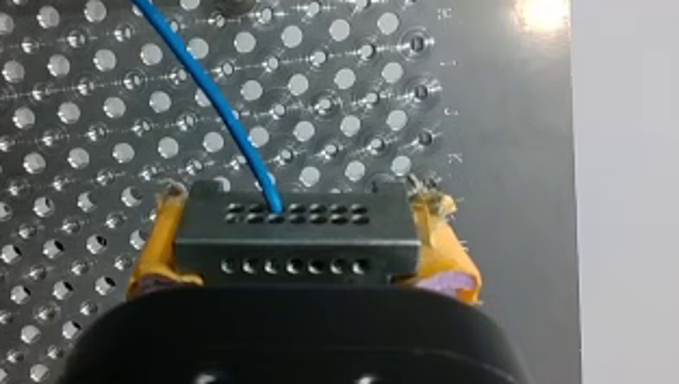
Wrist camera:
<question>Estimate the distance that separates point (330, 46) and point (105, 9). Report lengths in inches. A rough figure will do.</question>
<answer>4 inches</answer>
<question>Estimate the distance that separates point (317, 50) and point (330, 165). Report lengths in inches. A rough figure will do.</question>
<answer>2 inches</answer>
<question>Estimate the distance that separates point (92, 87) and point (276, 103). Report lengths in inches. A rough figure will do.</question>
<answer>3 inches</answer>
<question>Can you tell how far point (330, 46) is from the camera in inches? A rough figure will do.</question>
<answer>12 inches</answer>
